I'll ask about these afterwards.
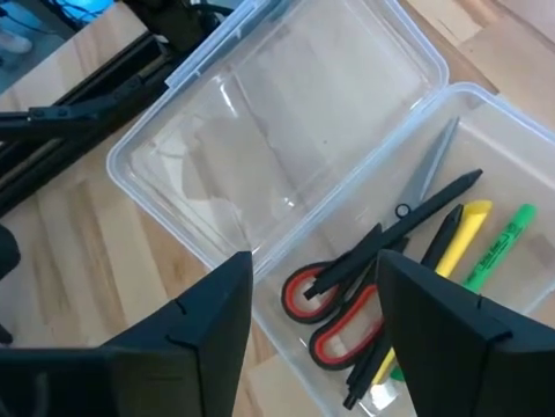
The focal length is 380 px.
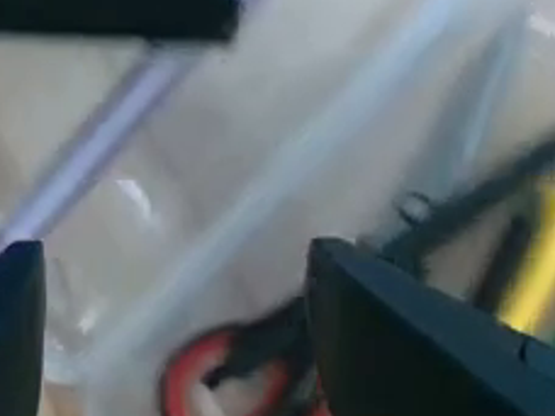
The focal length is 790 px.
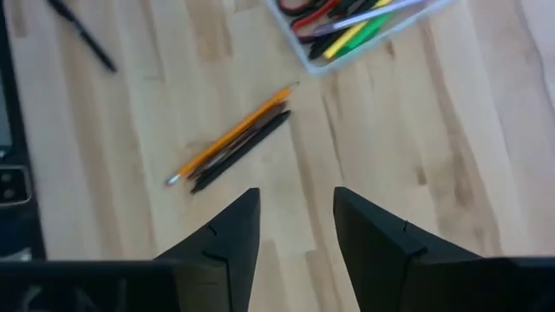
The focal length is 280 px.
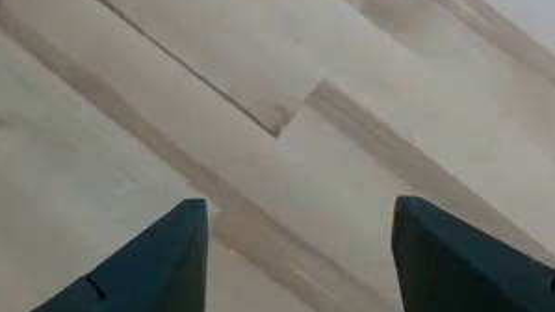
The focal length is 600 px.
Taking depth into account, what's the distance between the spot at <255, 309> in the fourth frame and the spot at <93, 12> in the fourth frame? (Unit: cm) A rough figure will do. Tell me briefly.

Estimated: 17 cm.

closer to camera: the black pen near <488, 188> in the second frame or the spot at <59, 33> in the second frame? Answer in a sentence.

It looks like the spot at <59, 33> in the second frame is nearer.

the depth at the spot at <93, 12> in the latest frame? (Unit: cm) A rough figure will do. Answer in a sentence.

I'd say 30 cm.

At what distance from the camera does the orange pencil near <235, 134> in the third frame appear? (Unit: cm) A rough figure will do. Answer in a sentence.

That's 32 cm.

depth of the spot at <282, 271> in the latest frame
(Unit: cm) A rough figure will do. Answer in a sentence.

The camera is 29 cm from the spot at <282, 271> in the latest frame.

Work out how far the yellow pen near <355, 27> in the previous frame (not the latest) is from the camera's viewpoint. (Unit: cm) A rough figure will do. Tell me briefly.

31 cm or so.

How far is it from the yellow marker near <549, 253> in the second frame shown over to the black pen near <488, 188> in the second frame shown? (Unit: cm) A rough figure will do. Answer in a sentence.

They're about 3 cm apart.

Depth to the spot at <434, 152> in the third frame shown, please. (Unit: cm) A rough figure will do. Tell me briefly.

Roughly 30 cm from the viewpoint.

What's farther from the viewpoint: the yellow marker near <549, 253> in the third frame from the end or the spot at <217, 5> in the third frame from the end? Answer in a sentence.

The yellow marker near <549, 253> in the third frame from the end sits farther back.

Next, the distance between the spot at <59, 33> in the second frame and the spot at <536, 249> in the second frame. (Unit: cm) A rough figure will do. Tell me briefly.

About 17 cm.

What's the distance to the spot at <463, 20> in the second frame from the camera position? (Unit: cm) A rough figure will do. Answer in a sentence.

The depth is 29 cm.

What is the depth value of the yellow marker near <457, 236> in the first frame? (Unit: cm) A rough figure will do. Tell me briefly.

Depth: 24 cm.

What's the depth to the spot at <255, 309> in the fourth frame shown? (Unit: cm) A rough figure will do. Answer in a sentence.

The camera is 28 cm from the spot at <255, 309> in the fourth frame shown.

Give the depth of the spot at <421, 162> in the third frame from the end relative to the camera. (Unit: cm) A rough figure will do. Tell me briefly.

About 28 cm from the camera.

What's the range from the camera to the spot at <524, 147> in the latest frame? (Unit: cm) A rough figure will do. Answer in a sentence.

The camera is 33 cm from the spot at <524, 147> in the latest frame.

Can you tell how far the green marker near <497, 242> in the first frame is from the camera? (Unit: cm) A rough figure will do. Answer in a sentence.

I'd estimate 23 cm.

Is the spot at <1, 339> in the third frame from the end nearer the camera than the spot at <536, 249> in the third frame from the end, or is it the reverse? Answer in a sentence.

The spot at <1, 339> in the third frame from the end is closest.

